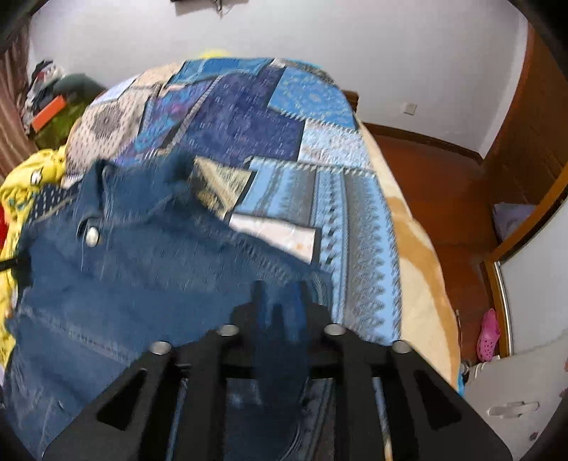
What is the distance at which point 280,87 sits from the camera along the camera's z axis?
415mm

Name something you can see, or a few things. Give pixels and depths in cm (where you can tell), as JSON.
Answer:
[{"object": "wooden floor", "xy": [444, 184], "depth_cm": 106.0}, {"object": "pink slipper", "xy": [488, 333]}, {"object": "patchwork quilt", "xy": [249, 117], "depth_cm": 36.8}, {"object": "jacket", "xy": [142, 284], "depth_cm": 17.0}]

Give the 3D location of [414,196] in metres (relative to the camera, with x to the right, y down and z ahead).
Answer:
(0.736, -0.206, 0.996)

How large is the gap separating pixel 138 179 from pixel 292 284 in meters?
0.203

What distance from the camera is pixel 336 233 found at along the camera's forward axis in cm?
21.9

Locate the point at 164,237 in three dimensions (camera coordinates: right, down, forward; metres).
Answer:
(-0.104, 0.002, 0.186)

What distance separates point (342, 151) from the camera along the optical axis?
1.138 ft

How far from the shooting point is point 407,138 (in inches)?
50.89

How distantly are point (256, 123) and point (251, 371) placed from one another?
398mm

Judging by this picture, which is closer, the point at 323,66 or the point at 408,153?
the point at 323,66

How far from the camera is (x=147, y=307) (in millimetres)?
160

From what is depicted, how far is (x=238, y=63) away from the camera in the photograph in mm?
441

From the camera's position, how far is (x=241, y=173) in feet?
0.988

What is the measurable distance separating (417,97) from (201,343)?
5.443 ft

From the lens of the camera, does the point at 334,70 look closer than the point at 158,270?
No

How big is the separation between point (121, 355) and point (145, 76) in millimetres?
689

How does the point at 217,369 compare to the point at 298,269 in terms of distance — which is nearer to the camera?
the point at 217,369

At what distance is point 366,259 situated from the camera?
0.197 meters
